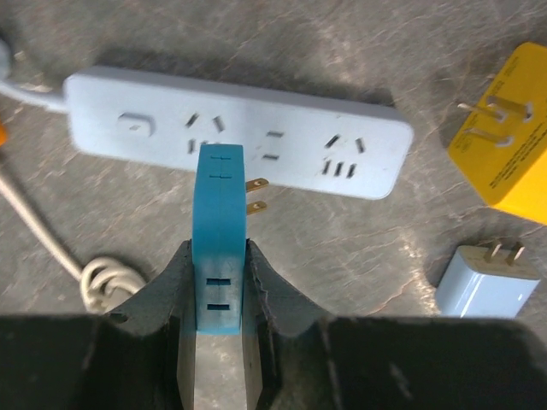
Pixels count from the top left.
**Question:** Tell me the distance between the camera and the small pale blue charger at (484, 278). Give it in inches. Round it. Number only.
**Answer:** 8

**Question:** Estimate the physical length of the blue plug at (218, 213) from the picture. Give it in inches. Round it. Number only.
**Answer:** 3

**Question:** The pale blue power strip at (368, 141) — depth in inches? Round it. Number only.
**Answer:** 7

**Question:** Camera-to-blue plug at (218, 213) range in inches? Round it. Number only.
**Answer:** 4

